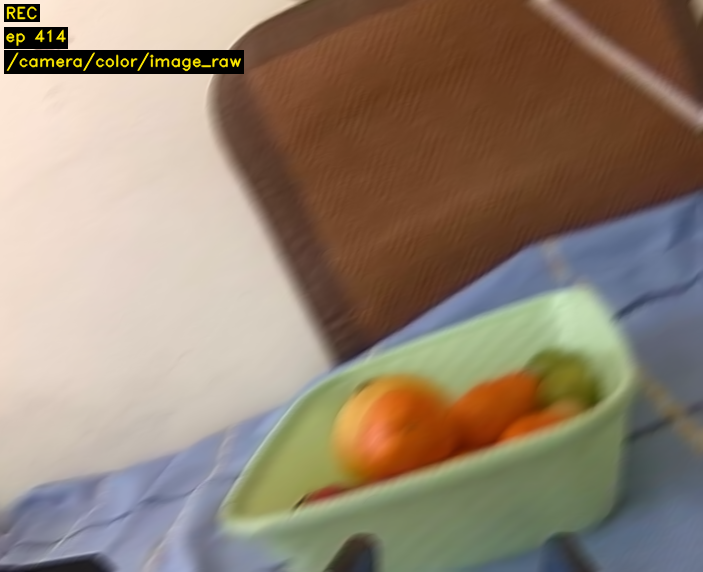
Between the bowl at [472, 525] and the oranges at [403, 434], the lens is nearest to the bowl.
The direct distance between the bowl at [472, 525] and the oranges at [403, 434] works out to 4.9 cm.
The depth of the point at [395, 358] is 38.7 cm.
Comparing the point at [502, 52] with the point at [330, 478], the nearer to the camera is the point at [330, 478].
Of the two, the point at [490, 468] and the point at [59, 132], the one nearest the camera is the point at [490, 468].
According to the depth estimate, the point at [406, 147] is 50.9 cm from the camera.
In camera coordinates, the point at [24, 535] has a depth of 55.8 cm.
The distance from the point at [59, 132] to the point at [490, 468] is 50.0 cm.
